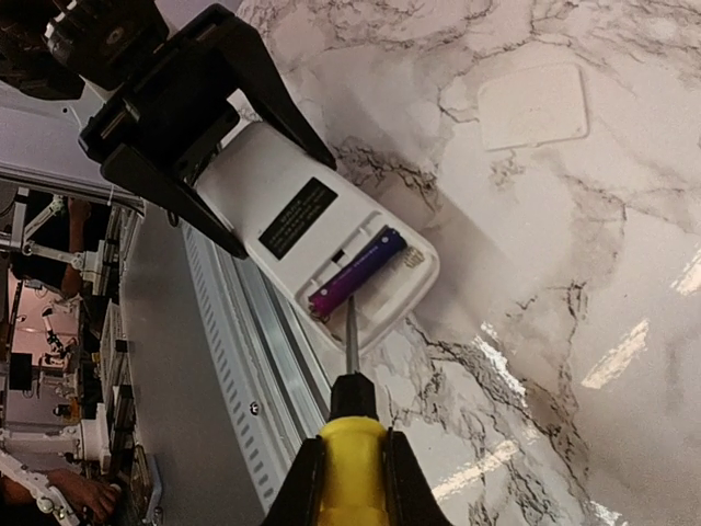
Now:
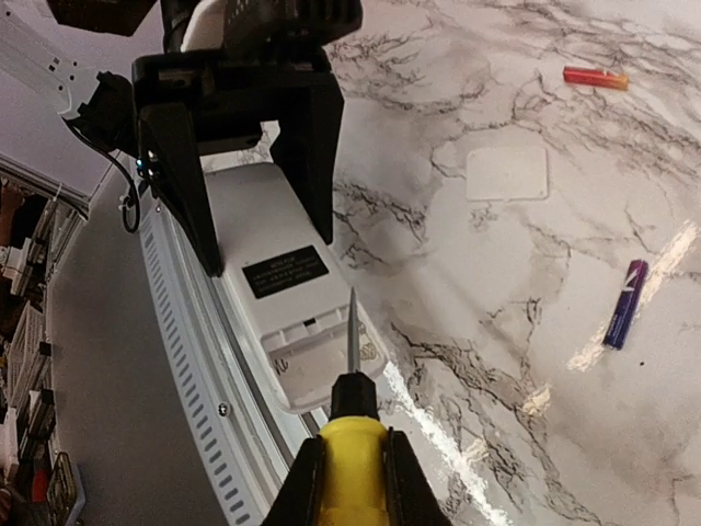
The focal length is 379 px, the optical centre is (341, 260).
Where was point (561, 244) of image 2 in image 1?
[612, 202]
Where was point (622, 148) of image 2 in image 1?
[684, 53]
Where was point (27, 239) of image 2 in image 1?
[101, 241]
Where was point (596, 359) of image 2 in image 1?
[660, 371]
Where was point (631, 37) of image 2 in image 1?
out of view
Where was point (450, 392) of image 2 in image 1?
[473, 405]
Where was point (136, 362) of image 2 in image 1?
[188, 357]
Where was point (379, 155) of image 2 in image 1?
[382, 108]
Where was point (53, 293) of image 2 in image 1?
[124, 291]
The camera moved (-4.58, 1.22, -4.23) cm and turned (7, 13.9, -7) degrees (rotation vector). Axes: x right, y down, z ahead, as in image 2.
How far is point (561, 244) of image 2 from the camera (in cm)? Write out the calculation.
In image 1: (612, 202)
Lens distortion: too large to triangulate
Depth by eye ≈ 17.4 cm
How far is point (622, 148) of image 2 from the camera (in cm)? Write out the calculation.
In image 1: (684, 53)
Lens distortion: too large to triangulate
Depth by eye ≈ 16.6 cm
